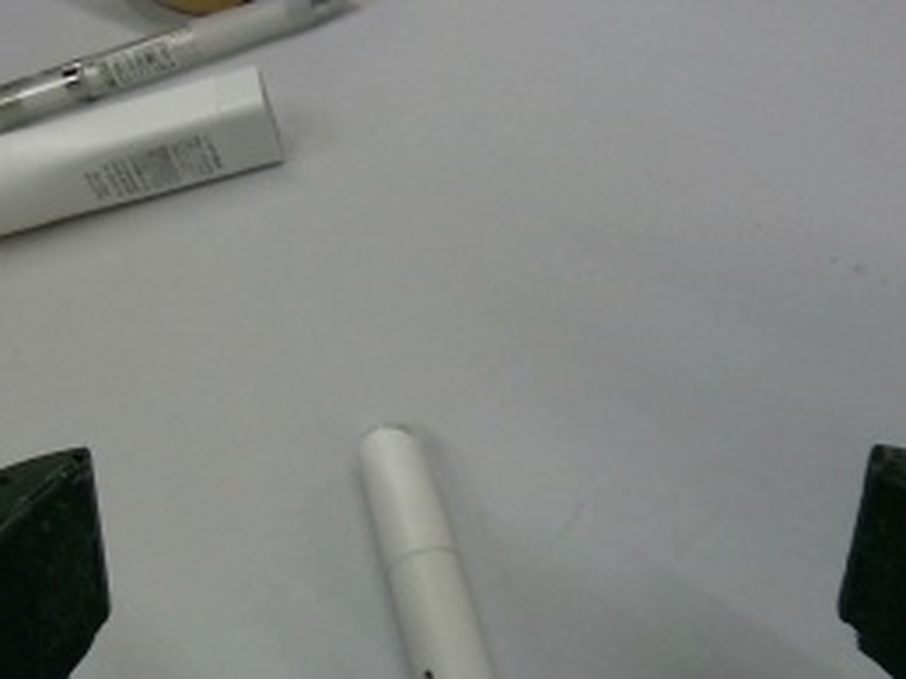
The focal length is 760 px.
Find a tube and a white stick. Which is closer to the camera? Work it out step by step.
Tube: pixel (113, 148), depth ≈ 19.5 cm
White stick: pixel (449, 638), depth ≈ 11.9 cm
Depths: 11.9 < 19.5
Answer: white stick
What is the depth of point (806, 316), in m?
0.153
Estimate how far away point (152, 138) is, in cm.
19.5
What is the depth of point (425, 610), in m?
0.123
